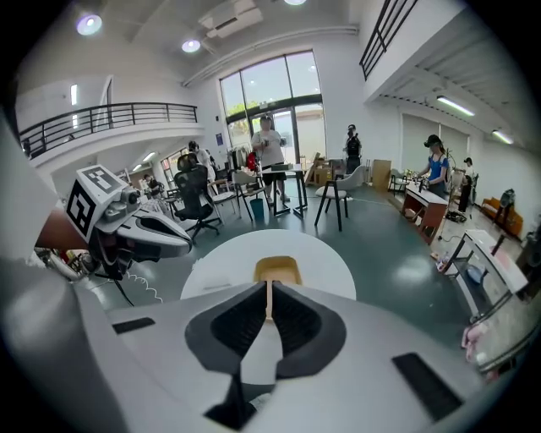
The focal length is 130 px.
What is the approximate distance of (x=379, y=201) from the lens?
7.224 feet

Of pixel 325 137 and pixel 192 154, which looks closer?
pixel 192 154

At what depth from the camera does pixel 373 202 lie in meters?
2.188

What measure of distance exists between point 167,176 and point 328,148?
7.062 metres

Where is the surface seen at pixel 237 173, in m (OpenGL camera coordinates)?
(-0.562, 0.789, -2.126)

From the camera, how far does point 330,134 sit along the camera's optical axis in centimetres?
318.9

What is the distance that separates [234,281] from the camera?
347 millimetres

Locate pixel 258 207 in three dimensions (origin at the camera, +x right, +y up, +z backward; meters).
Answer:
(-0.198, 0.187, -2.111)

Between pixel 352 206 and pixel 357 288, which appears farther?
pixel 352 206

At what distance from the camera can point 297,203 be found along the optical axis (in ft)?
8.122

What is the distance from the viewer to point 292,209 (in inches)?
89.26

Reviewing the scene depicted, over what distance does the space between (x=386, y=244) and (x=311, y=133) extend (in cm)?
382.4

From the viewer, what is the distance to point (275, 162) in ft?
7.291

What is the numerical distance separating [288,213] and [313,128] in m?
3.224

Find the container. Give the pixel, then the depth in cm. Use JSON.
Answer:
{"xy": [276, 269], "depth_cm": 36.2}

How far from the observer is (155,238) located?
139mm

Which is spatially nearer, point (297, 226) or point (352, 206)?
point (297, 226)

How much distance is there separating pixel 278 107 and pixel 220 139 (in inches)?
96.16
